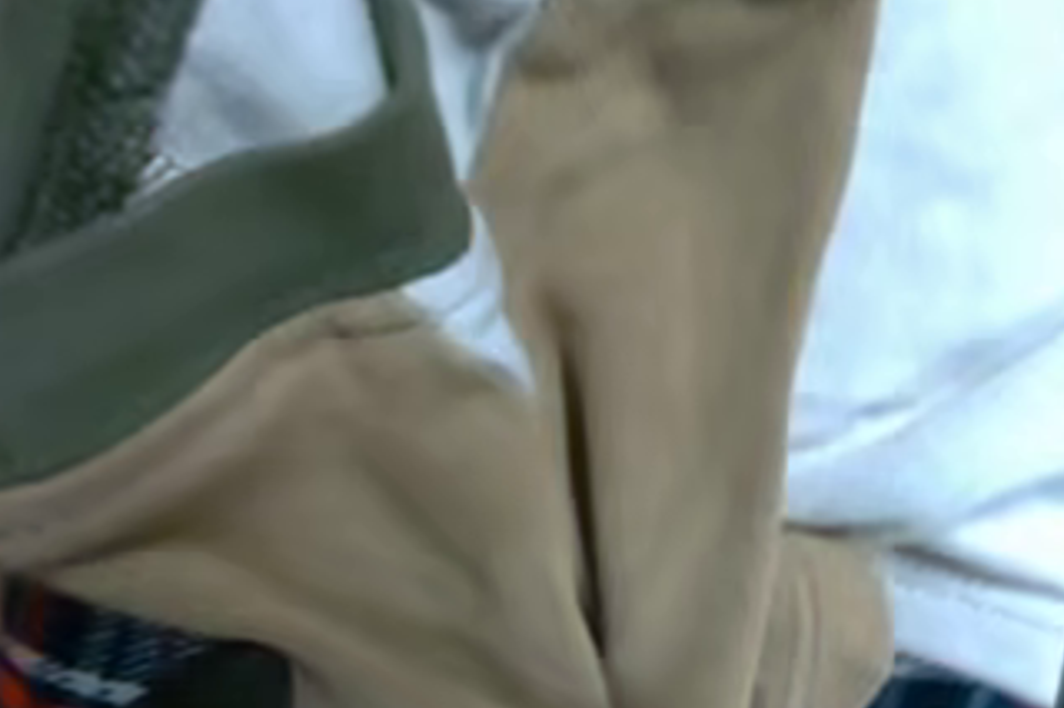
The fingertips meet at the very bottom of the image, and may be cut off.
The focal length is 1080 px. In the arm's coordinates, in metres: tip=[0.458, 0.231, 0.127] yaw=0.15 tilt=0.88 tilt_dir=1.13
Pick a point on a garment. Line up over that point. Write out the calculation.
Garment: at (251, 450)
Going straight down, the gripper lands at: (543, 664)
Offset right in the picture ≈ -0.033 m
Offset up in the picture ≈ 0.020 m
Picture right, in the arm's axes = (cos(yaw), sin(yaw)) = (cos(0.15), sin(0.15)) = (0.989, 0.149)
Picture up, in the arm's axes = (-sin(yaw), cos(yaw)) = (-0.149, 0.989)
Move = offset right × picture right + offset up × picture up = -0.033 × (0.989, 0.149) + 0.020 × (-0.149, 0.989) = (-0.036, 0.015) m
Goal = tip + move = (0.458, 0.231) + (-0.036, 0.015) = (0.422, 0.246) m
Length of the move = √((-0.036)² + 0.015²) = 0.039 m
Already lined up (within 0.02 m)? 0.039 ≥ 0.02, so no
